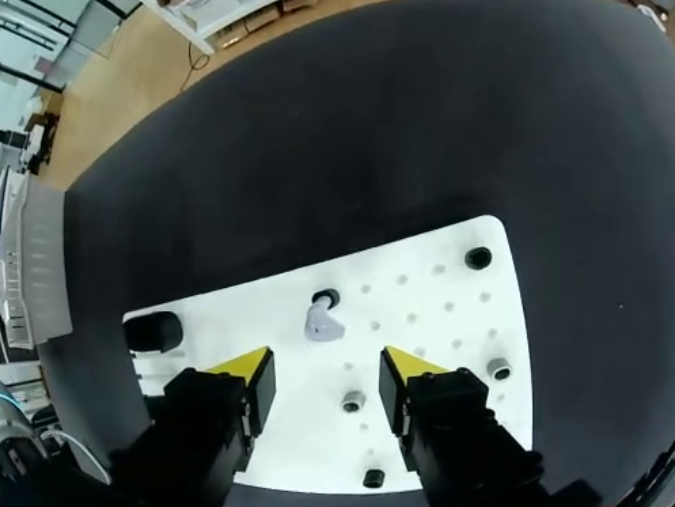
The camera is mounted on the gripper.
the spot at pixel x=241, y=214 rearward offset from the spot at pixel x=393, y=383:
9.0 centimetres.
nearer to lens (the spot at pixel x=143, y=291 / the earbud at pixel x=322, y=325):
The earbud at pixel x=322, y=325.
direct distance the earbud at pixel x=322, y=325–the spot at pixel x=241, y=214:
9.8 centimetres.
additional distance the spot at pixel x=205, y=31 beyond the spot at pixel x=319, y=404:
86.7 centimetres.
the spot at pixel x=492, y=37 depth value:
13.5 centimetres.
